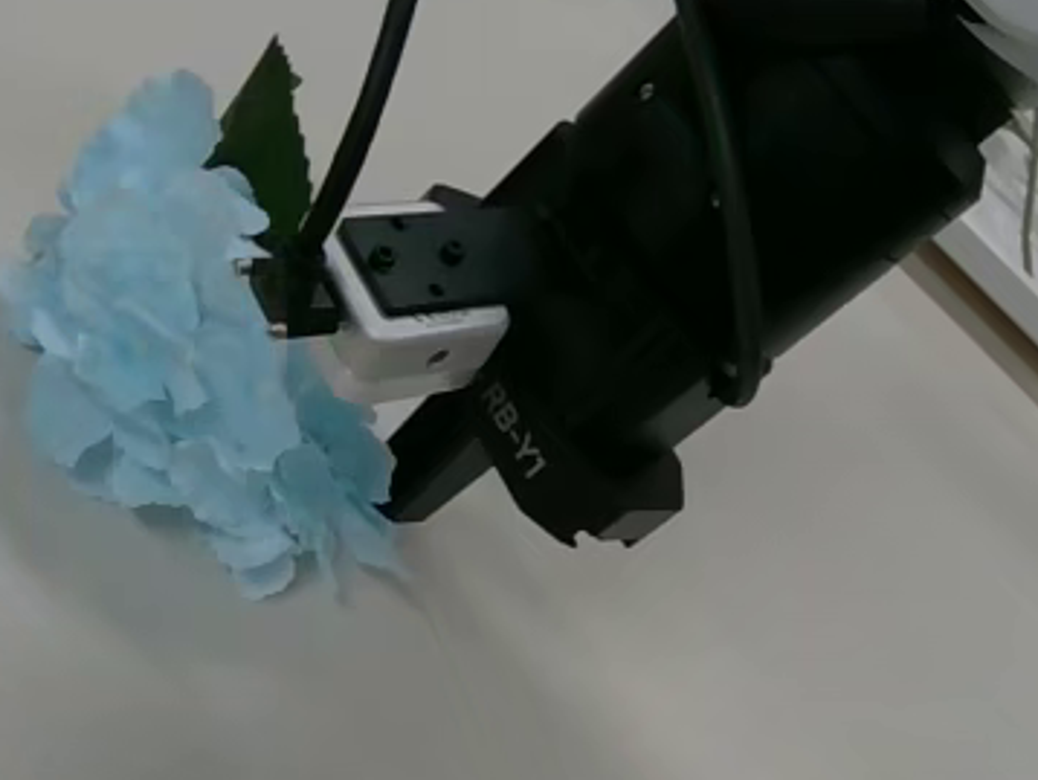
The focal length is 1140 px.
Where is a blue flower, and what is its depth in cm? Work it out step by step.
Pixel: (146, 343)
Edges: (73, 168), (280, 587)
Size in pixels = sqrt((280 - 73)**2 + (587 - 168)**2) = 467 px
Actual size ~ 14.5 cm
Distance = focal length * actual size / size in pixels = 1140 * 14.5 / 467 = 35.4 cm
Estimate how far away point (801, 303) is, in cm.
28.7
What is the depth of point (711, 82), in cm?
26.3
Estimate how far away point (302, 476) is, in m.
0.356
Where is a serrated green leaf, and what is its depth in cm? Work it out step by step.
Pixel: (262, 131)
Edges: (219, 148), (303, 137)
Size in pixels = sqrt((303 - 219)**2 + (148 - 137)**2) = 85 px
Actual size ~ 2.6 cm
Distance = focal length * actual size / size in pixels = 1140 * 2.6 / 85 = 34.9 cm
